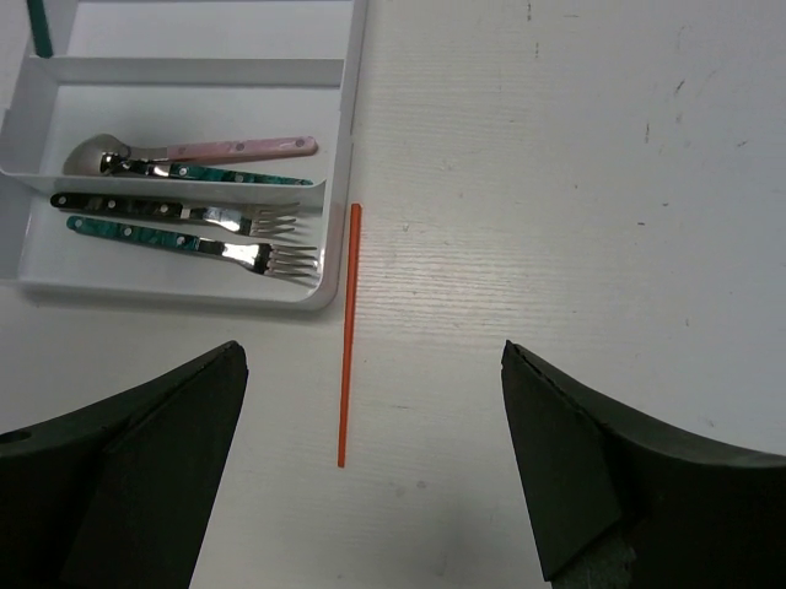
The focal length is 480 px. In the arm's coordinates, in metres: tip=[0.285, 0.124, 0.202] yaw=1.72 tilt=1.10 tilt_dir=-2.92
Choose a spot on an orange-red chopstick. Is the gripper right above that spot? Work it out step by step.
Orange-red chopstick: at (350, 333)
Where the gripper would land: (421, 382)
Error right in the picture ≈ -0.049 m
Error up in the picture ≈ 0.035 m
Picture right, in the arm's axes = (cos(yaw), sin(yaw)) = (cos(1.72), sin(1.72)) = (-0.149, 0.989)
Picture up, in the arm's axes = (-sin(yaw), cos(yaw)) = (-0.989, -0.149)
Move = error right · picture right + error up · picture up = -0.049 · (-0.149, 0.989) + 0.035 · (-0.989, -0.149) = (-0.027, -0.054) m
Target = tip + move = (0.285, 0.124) + (-0.027, -0.054) = (0.258, 0.070) m
Distance to move = √((-0.027)² + (-0.054)²) = 0.060 m
Lined up (within 0.02 m)? 0.060 ≥ 0.02, so no
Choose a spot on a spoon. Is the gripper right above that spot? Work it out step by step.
Spoon: at (100, 152)
Where the gripper would land: (421, 382)
Error right in the picture ≈ -0.253 m
Error up in the picture ≈ 0.179 m
Picture right, in the arm's axes = (cos(yaw), sin(yaw)) = (cos(1.72), sin(1.72)) = (-0.149, 0.989)
Picture up, in the arm's axes = (-sin(yaw), cos(yaw)) = (-0.989, -0.149)
Move = error right · picture right + error up · picture up = -0.253 · (-0.149, 0.989) + 0.179 · (-0.989, -0.149) = (-0.139, -0.277) m
Target = tip + move = (0.285, 0.124) + (-0.139, -0.277) = (0.146, -0.153) m
Distance to move = √((-0.139)² + (-0.277)²) = 0.310 m
Lined up (within 0.02 m)? 0.310 ≥ 0.02, so no
